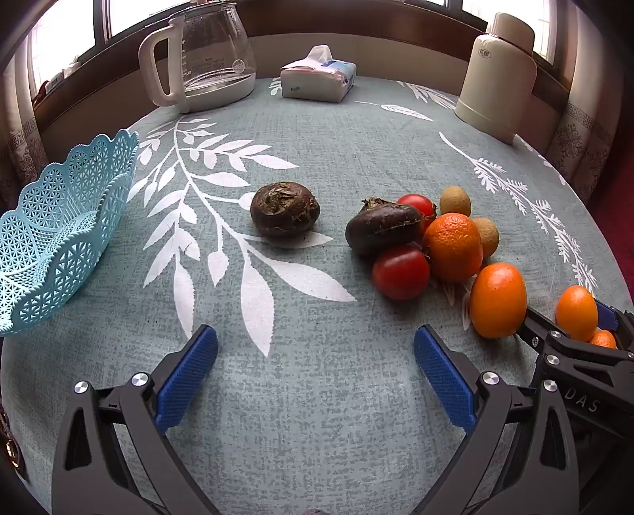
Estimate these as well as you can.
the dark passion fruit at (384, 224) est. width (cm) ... 4.0
